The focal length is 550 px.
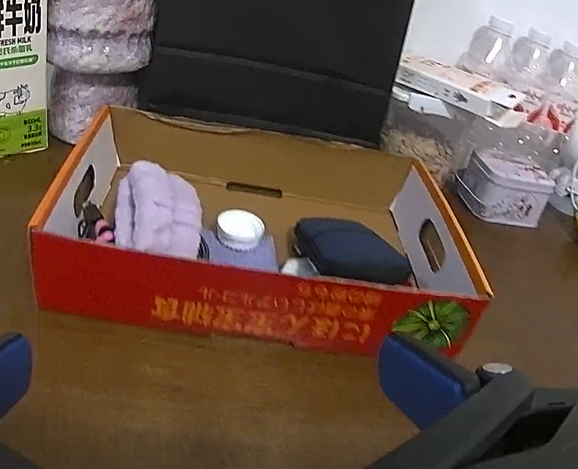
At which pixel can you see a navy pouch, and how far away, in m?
(346, 248), 0.412 m

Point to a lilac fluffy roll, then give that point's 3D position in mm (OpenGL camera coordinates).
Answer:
[156,209], at (-97, 18, -394)

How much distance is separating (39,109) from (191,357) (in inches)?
13.03

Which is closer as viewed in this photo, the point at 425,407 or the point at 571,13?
the point at 425,407

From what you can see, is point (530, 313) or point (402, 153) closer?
point (530, 313)

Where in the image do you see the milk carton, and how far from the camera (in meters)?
(6,47), 0.458 meters

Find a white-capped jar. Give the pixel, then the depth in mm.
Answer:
[238,227], 476 mm

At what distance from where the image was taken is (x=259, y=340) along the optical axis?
39.6cm

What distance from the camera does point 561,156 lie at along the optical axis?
2.309ft

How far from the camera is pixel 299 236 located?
47.6 centimetres

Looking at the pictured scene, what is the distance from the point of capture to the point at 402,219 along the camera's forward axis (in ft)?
1.85

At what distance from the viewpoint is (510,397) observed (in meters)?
0.09

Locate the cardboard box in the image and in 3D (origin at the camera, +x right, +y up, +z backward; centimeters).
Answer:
[252,300], at (-2.4, -4.4, -36.3)

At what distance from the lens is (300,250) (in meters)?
0.47

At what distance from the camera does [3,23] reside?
0.44 metres

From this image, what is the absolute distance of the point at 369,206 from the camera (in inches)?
23.32

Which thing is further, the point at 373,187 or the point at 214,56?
the point at 373,187

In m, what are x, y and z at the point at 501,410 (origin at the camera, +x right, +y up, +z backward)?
(0.037, -0.030, -0.086)

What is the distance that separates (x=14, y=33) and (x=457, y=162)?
1.787ft

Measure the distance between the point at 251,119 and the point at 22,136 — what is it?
24.9 centimetres

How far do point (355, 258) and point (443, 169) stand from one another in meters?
0.30

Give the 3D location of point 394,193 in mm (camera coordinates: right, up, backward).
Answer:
(116, 43, -586)
